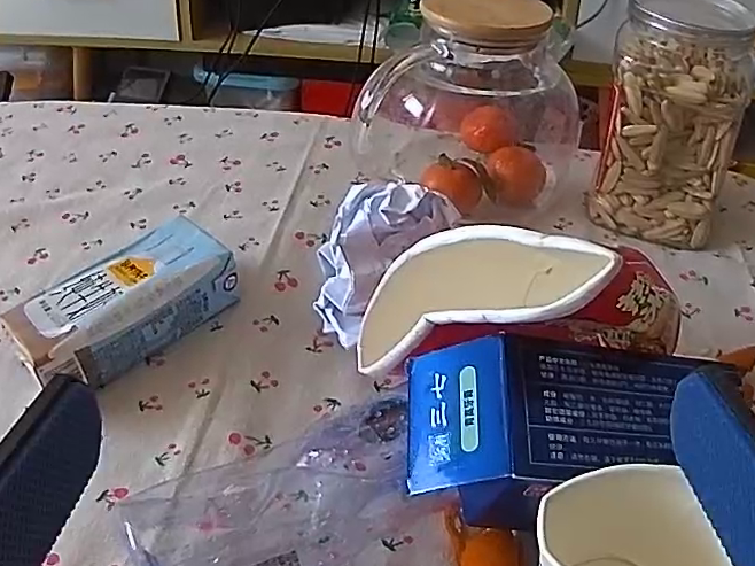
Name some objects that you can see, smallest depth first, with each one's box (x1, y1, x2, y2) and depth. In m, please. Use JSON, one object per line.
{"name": "blue box", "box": [407, 335, 733, 530], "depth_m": 0.219}
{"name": "light blue carton", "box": [2, 217, 239, 387], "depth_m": 0.309}
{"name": "crumpled paper ball", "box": [314, 181, 462, 349], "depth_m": 0.330}

